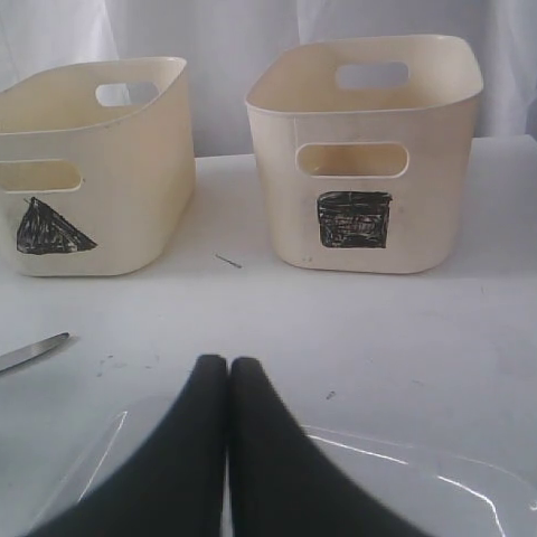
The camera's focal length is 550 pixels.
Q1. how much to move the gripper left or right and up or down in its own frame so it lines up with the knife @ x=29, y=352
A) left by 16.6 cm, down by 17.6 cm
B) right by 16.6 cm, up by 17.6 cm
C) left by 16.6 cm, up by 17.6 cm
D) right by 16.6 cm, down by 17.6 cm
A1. A

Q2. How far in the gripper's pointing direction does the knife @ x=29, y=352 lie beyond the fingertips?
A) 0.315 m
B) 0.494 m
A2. A

